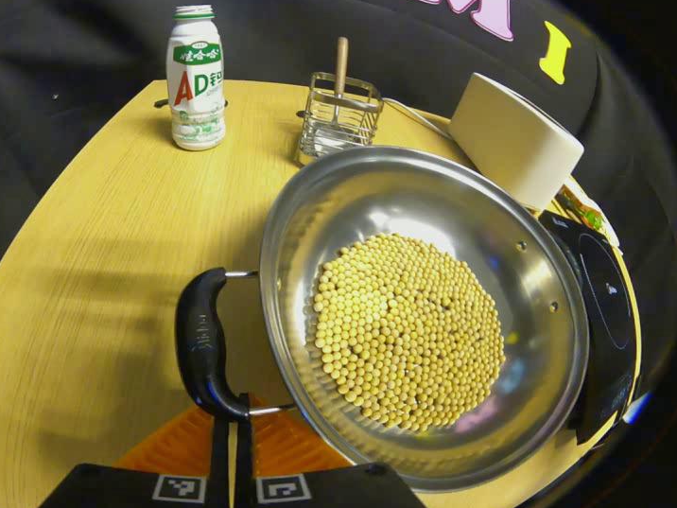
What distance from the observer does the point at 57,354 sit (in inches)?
5.06

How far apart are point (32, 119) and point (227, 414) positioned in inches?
30.05

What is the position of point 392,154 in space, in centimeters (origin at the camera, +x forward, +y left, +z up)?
(24.7, -5.1, 9.3)

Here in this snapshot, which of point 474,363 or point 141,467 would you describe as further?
point 474,363

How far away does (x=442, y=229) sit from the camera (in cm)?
29.6

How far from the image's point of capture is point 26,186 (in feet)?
1.29

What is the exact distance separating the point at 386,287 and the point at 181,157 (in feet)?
0.86

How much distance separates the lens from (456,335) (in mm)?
237

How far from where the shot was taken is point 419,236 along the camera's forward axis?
29.0cm

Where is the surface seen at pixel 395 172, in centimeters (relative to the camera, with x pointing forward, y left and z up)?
(25.8, -5.4, 7.9)

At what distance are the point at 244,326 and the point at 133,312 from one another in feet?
0.26

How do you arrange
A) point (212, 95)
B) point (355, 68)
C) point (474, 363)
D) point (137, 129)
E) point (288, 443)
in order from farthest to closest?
point (355, 68), point (137, 129), point (212, 95), point (474, 363), point (288, 443)

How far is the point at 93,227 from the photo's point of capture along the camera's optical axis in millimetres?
201

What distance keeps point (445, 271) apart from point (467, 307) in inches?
1.70

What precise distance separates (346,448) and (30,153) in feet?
2.65

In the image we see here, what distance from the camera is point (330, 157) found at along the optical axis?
0.22m

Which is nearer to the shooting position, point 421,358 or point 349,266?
point 421,358

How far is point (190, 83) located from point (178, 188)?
0.409 ft

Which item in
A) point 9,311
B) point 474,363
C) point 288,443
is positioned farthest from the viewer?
point 474,363

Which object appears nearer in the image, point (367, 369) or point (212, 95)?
point (367, 369)

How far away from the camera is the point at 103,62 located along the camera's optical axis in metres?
0.36

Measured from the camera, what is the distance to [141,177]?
10.06 inches

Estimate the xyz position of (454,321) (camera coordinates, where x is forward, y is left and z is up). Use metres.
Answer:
(0.246, -0.104, -0.062)
